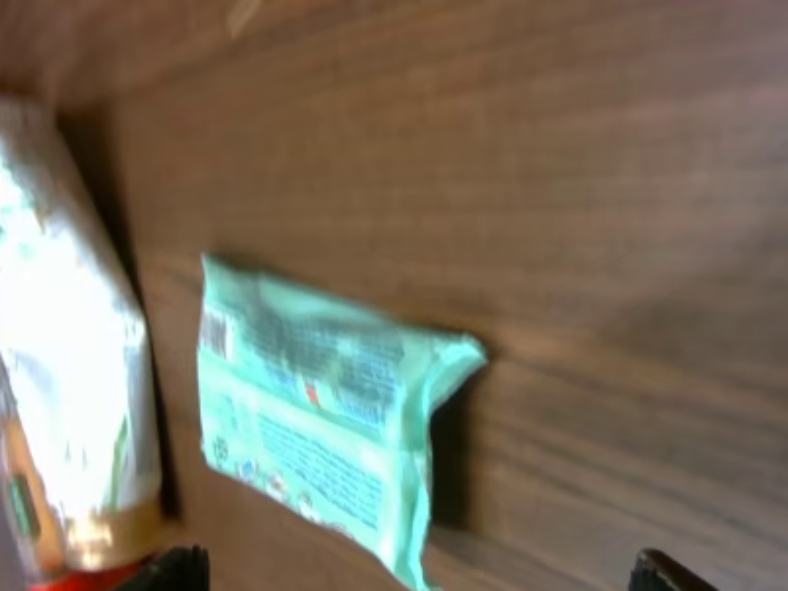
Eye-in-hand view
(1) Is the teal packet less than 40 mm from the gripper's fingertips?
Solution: No.
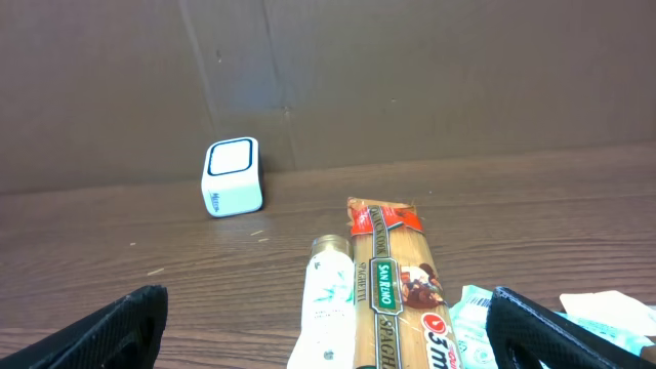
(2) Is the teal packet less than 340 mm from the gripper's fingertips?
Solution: Yes.
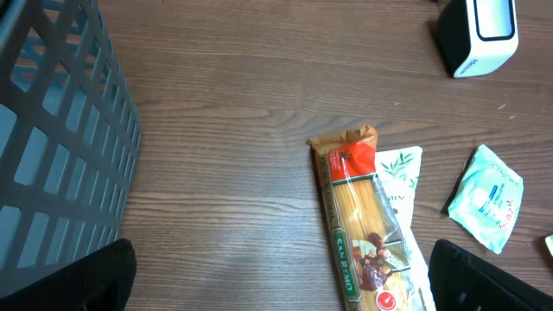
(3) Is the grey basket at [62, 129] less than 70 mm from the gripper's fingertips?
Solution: No.
